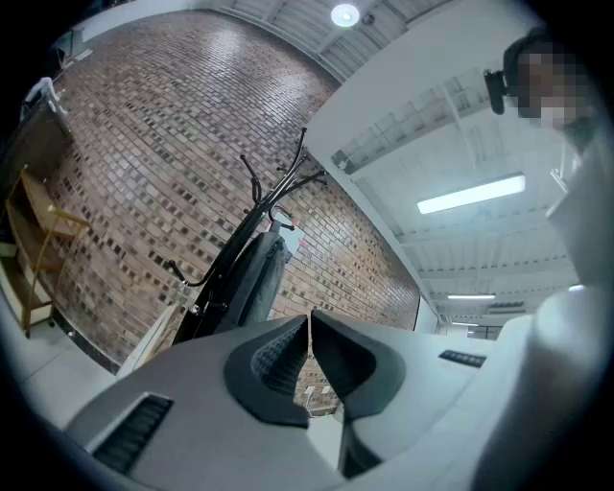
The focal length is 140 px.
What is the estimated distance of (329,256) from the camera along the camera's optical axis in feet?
4.679

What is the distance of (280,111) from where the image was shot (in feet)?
4.207

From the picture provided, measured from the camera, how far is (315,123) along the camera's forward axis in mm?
1177

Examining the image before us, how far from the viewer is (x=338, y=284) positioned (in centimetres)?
145.2

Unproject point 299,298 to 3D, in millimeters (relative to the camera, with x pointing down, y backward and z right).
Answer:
(471, -1186, -79)

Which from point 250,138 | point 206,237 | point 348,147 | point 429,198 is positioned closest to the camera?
point 206,237

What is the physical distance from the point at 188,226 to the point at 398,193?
2361 millimetres

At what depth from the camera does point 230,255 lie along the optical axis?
1.391ft

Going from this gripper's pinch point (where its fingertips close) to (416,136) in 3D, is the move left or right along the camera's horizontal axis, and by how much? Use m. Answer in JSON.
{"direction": "right", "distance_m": 1.067}

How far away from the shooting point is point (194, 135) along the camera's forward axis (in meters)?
0.800

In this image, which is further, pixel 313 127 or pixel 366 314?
pixel 366 314

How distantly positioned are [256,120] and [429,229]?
9.416 ft

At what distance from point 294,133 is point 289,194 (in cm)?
76.5

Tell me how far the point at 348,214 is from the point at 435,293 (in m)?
3.883

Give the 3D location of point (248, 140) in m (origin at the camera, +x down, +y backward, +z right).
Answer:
(-0.908, -1.064, -0.528)

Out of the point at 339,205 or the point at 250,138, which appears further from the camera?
the point at 339,205

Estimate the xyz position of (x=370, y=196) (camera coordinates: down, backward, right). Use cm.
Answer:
(-71.6, -203.3, 93.0)

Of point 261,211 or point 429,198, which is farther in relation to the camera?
point 429,198

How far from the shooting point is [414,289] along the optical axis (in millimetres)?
2780

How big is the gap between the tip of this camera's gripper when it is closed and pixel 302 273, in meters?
1.143

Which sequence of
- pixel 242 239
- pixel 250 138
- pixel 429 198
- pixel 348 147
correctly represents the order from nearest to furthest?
pixel 242 239 → pixel 250 138 → pixel 429 198 → pixel 348 147

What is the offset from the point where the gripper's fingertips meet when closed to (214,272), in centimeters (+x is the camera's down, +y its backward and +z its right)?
(3.7, -28.4, -29.7)

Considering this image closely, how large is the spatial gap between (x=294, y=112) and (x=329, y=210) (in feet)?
4.248

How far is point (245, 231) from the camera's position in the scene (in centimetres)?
46.4

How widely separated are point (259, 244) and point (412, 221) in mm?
2524

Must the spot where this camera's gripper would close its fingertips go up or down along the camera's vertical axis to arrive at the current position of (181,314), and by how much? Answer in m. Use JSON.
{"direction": "down", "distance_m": 0.395}

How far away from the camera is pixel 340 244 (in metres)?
1.533
